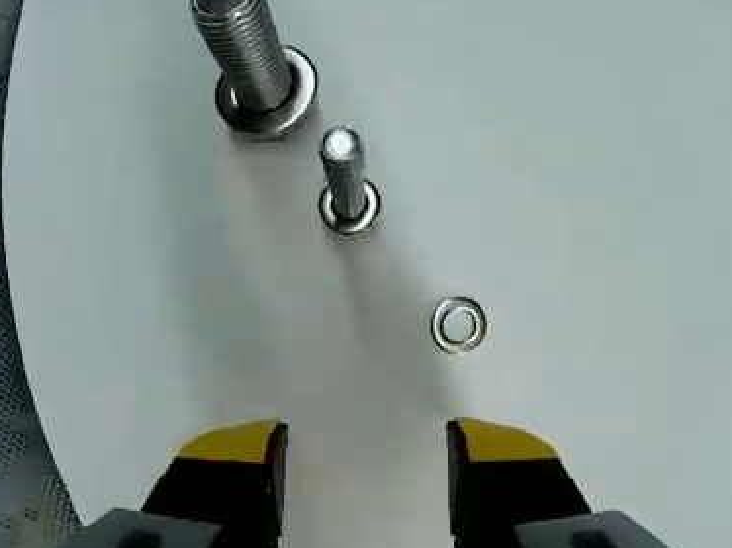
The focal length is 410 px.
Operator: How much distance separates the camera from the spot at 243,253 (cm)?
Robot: About 14.3 centimetres.
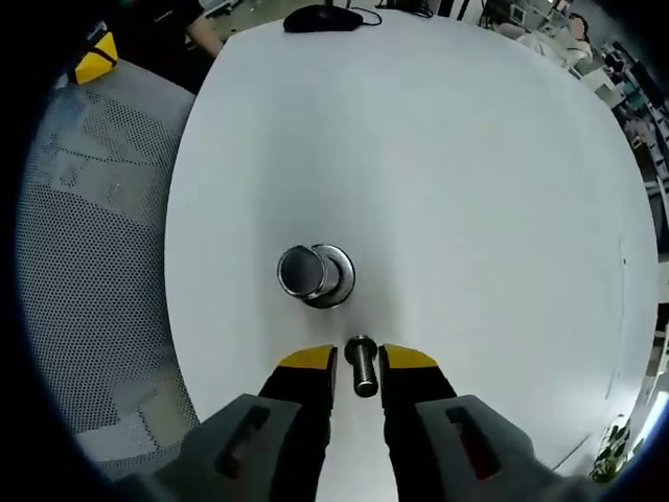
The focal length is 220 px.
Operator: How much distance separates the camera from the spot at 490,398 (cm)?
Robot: About 12.4 centimetres.
